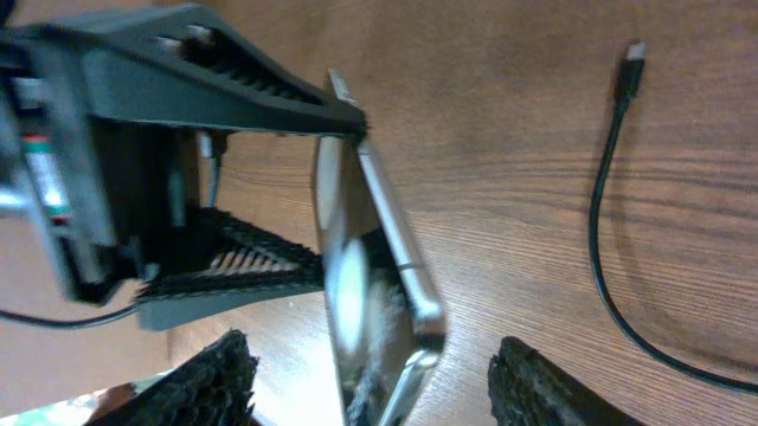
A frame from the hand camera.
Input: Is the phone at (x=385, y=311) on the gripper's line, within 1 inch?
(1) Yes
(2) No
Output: (1)
